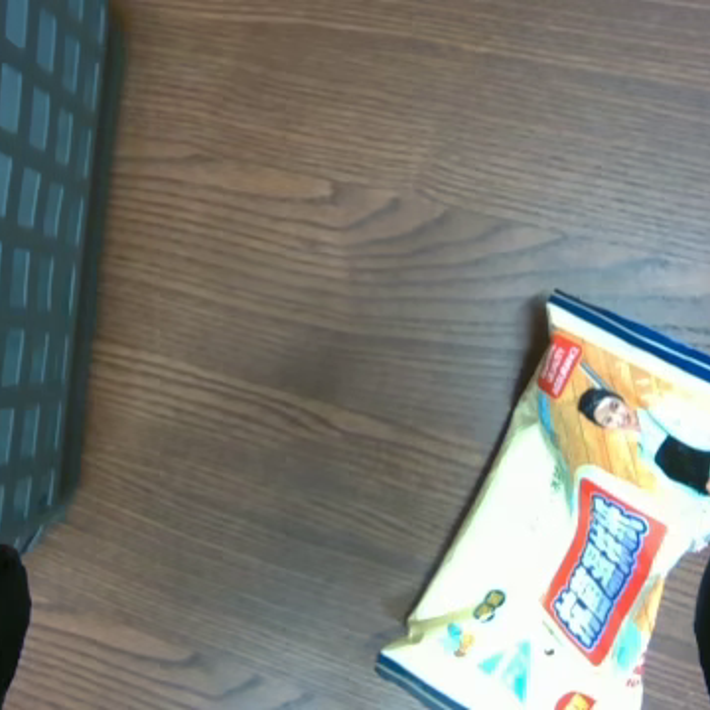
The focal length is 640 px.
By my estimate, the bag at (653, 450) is 11.1 inches from the camera.
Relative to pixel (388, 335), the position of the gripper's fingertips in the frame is lower.
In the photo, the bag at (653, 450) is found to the right of the gripper.
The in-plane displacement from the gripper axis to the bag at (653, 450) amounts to 5.3 inches right and 3.5 inches down.
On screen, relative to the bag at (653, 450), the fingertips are lower.
